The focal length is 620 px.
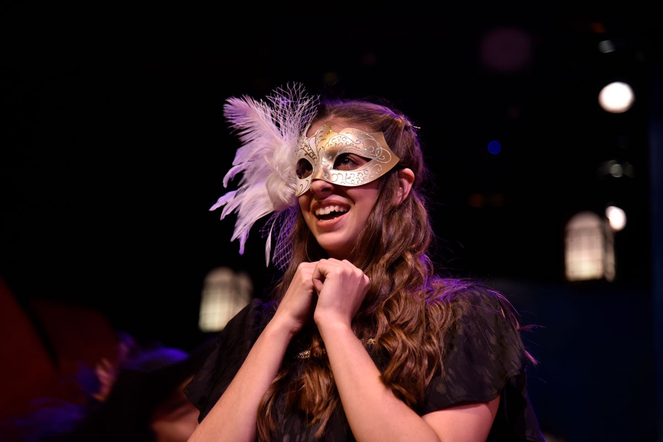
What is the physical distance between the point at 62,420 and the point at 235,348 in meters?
1.59

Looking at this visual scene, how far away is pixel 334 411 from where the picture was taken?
4.58ft

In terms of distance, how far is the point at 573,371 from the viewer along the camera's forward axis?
7.39 metres

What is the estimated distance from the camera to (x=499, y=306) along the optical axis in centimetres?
152

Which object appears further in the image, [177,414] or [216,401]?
[177,414]

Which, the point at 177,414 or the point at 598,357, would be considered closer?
the point at 177,414

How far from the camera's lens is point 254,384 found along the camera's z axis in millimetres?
1403

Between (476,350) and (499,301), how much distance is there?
192 millimetres

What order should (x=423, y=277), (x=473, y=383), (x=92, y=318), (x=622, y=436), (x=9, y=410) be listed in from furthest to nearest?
1. (x=622, y=436)
2. (x=92, y=318)
3. (x=9, y=410)
4. (x=423, y=277)
5. (x=473, y=383)

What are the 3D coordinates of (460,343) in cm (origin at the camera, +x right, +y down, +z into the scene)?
(29, 28, 140)

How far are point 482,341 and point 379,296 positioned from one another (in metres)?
0.29

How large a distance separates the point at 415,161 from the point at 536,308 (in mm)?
6318

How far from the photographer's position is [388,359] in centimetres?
144

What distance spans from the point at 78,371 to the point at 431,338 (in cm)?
236

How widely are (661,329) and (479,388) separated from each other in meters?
2.98

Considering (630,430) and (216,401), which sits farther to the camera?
(630,430)

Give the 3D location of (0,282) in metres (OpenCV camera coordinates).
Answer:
(-1.55, 0.29, 2.92)

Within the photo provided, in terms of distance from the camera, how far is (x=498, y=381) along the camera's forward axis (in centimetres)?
135

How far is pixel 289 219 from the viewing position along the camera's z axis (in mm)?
2037

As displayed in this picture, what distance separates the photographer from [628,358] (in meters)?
7.32

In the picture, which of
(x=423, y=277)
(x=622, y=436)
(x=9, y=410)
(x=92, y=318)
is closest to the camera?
(x=423, y=277)

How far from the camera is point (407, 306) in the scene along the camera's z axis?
151cm

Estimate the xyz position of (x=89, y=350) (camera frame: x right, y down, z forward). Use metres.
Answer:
(-1.35, 0.72, 3.48)
